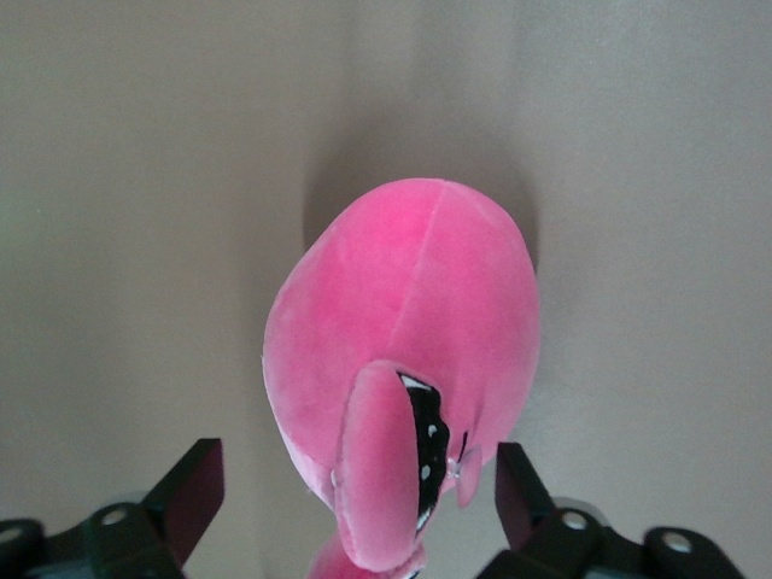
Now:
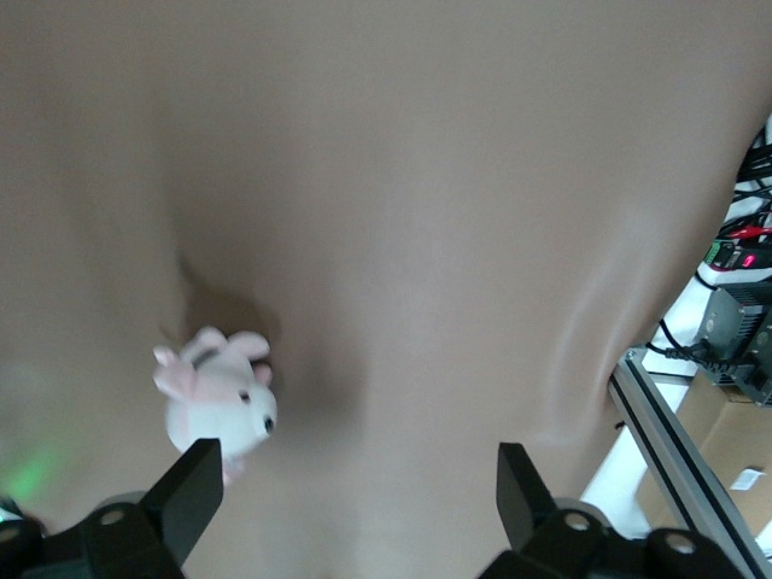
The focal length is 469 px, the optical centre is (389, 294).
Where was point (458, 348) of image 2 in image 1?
out of view
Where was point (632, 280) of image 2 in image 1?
out of view
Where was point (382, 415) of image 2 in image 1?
out of view
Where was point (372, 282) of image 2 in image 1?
out of view
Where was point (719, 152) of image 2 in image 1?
out of view
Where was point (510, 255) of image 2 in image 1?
out of view
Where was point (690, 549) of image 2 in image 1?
on the gripper
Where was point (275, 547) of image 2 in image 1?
out of view
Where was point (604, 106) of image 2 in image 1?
out of view
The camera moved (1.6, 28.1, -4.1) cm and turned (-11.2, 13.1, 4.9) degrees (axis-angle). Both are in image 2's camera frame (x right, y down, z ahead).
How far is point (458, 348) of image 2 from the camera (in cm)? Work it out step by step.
Match in image 1: out of view, so can't triangulate
Depth ≈ 59.7 cm
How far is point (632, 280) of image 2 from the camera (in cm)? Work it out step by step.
Match in image 1: out of view, so can't triangulate
Depth ≈ 53.3 cm
